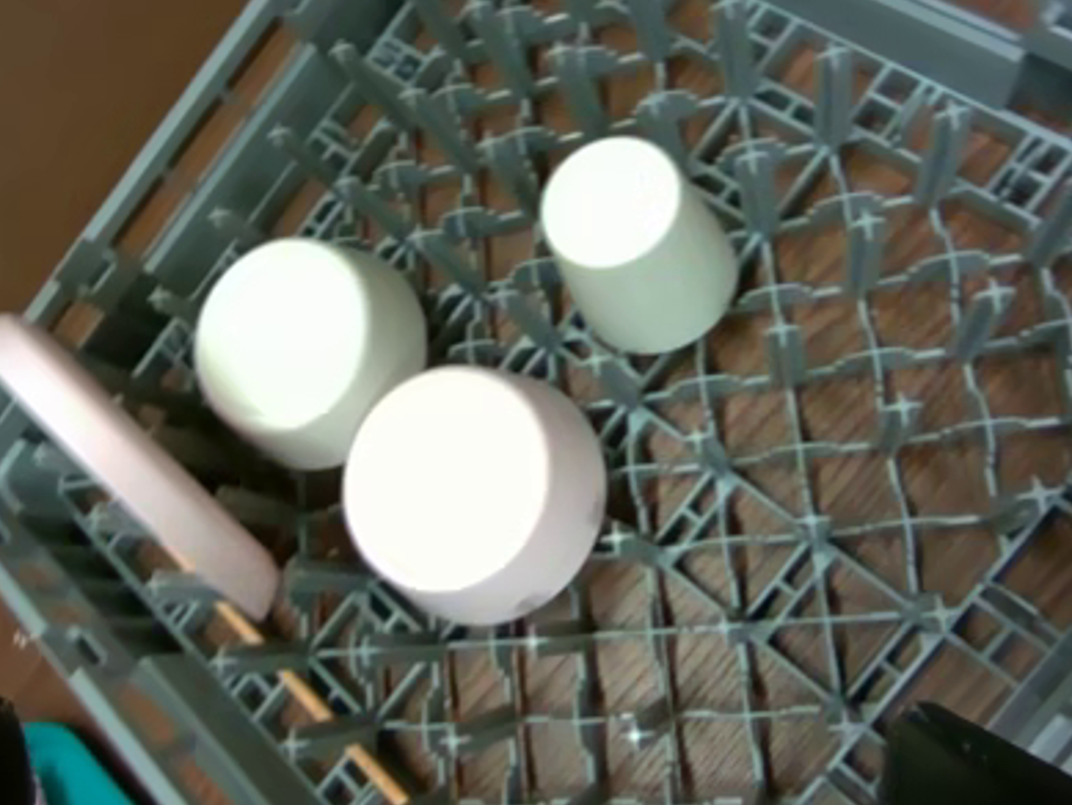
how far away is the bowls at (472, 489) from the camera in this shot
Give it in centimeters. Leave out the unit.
37.0
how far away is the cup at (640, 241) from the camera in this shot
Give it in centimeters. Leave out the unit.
34.7
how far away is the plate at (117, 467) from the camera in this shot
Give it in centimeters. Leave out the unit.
32.5
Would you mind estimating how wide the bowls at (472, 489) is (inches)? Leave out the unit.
4.4
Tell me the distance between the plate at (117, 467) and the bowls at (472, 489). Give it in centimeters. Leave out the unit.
13.9
